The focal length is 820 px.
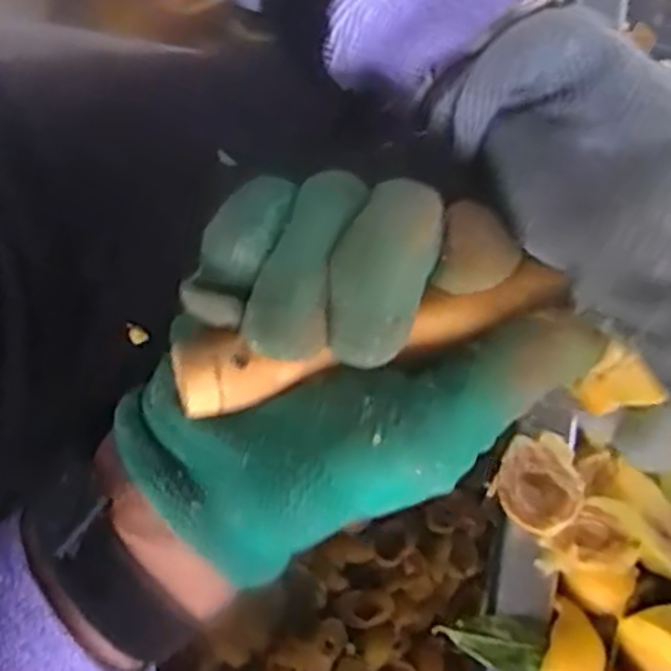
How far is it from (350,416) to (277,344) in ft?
0.083

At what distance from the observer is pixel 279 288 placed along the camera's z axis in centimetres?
19.9

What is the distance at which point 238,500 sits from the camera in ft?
0.686

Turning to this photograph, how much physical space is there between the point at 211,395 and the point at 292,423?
22 mm

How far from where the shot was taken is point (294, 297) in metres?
0.198

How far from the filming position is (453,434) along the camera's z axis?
21.0cm

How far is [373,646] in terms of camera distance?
654mm

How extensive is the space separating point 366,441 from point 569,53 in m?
0.116

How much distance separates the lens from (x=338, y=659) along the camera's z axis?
25.50 inches

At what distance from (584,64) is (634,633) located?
0.197 metres

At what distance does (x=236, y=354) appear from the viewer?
205 mm

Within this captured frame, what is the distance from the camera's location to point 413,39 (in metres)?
0.235

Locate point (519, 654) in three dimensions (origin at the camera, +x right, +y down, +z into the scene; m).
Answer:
(0.064, 0.113, 0.310)

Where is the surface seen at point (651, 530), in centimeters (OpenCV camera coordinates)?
(11.0, 6.8, 31.3)

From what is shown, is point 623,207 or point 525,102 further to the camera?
point 525,102

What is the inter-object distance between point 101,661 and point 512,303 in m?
0.148

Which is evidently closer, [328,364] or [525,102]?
[328,364]

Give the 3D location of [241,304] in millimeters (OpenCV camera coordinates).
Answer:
(-25, -8, 209)

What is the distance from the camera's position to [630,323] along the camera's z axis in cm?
20.5

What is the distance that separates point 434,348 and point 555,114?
0.234 feet
